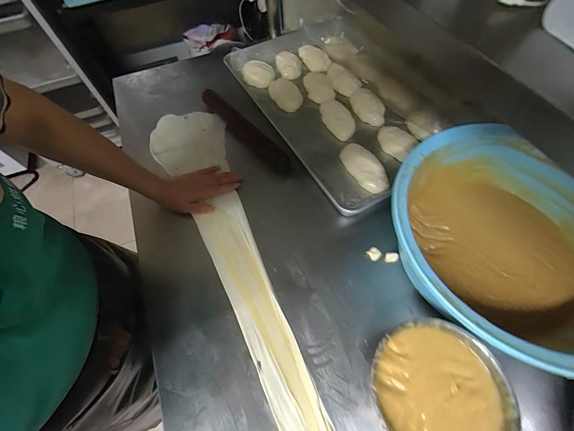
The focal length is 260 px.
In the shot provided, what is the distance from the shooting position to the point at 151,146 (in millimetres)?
649

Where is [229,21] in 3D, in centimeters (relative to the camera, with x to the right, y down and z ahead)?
(-42.1, -142.8, 192.9)

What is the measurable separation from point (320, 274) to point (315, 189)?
0.189 metres

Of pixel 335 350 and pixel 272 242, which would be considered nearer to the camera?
pixel 335 350

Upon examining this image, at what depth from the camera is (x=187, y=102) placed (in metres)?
0.730

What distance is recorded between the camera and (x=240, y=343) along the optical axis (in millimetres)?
421

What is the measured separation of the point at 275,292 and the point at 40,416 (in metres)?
0.306

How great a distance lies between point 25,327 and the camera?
19.4 centimetres

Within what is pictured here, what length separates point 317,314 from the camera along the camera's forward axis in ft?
1.434

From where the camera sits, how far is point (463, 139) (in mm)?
456

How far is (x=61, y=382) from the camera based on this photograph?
27.5 centimetres

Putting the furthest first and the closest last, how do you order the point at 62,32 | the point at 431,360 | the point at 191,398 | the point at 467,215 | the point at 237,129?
the point at 62,32, the point at 237,129, the point at 467,215, the point at 191,398, the point at 431,360

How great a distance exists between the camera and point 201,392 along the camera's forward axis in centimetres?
38.9

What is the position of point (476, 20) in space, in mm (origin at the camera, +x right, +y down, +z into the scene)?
(254, -260, 349)

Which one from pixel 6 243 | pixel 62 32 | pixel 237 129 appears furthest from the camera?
pixel 62 32

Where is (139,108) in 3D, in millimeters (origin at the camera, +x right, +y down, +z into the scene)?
(-440, -318, 778)

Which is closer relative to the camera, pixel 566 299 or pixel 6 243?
pixel 6 243

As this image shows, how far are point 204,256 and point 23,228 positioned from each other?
1.017 ft

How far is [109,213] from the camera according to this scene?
5.878 feet

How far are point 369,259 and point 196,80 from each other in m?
0.716

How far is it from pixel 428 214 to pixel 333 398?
355 mm

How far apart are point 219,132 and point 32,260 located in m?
0.513
